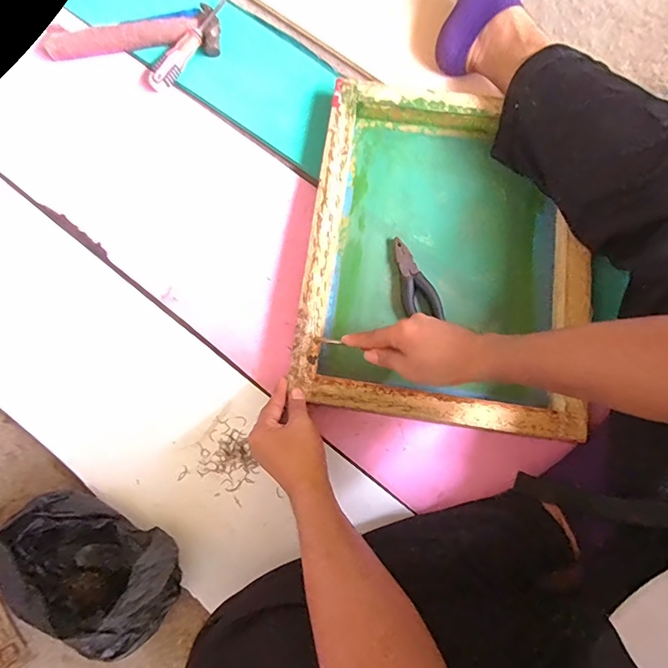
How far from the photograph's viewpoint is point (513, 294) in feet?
1.995

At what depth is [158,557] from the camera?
0.472 metres

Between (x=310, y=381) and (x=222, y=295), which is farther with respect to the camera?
(x=222, y=295)

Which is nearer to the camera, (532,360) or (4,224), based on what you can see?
(532,360)

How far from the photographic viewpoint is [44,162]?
666 millimetres

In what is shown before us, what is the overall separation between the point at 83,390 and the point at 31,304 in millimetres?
148

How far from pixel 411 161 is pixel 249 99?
0.265 m

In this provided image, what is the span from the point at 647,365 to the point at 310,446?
12.68 inches

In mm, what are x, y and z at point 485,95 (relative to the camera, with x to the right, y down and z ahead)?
(219, -343, 655)

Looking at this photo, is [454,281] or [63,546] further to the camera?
[454,281]

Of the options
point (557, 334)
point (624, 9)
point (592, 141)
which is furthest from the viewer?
point (624, 9)

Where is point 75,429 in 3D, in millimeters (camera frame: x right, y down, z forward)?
(-334, 124, 578)

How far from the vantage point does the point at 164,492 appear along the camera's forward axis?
558mm

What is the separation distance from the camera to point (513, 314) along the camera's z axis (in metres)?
0.604

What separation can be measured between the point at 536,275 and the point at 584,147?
0.537ft

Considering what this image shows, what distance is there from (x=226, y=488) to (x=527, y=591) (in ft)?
1.173

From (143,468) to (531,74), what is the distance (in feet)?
2.355

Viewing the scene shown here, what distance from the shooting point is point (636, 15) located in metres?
0.721

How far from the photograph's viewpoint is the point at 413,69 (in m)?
0.684

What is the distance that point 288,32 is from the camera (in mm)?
714

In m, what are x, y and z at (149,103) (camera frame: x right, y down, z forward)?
(-0.281, -0.350, 0.696)

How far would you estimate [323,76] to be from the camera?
69.8 cm

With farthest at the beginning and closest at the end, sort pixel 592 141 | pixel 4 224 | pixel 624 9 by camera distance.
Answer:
pixel 624 9 → pixel 4 224 → pixel 592 141
